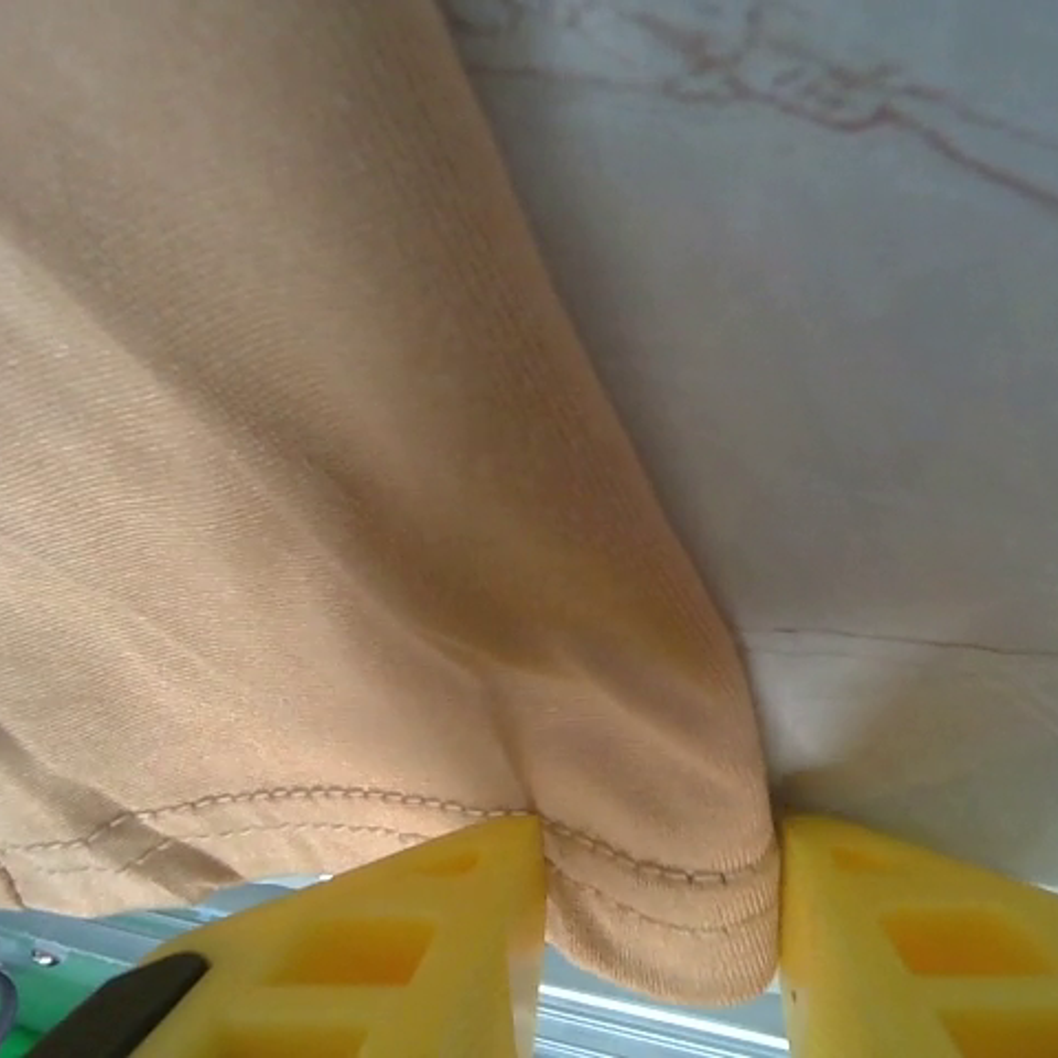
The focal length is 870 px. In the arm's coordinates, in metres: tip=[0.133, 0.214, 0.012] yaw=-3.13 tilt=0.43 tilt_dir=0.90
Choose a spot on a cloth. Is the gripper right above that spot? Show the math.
Cloth: pixel (325, 585)
Going straight down, the gripper lands at: (653, 858)
Offset right in the picture ≈ -0.029 m
Offset up in the picture ≈ 0.036 m
Picture right, in the arm's axes = (cos(yaw), sin(yaw)) = (cos(-3.13), sin(-3.13)) = (-1.000, -0.012)
Picture up, in the arm's axes = (-sin(yaw), cos(yaw)) = (0.012, -1.000)
Move = offset right · picture right + offset up · picture up = -0.029 · (-1.000, -0.012) + 0.036 · (0.012, -1.000) = (0.029, -0.036) m
New position = tip + move = (0.133, 0.214) + (0.029, -0.036) = (0.162, 0.178) m
Length of the move = √(0.029² + (-0.036)²) = 0.046 m
Lined up (within 0.02 m)? 0.046 ≥ 0.02, so no
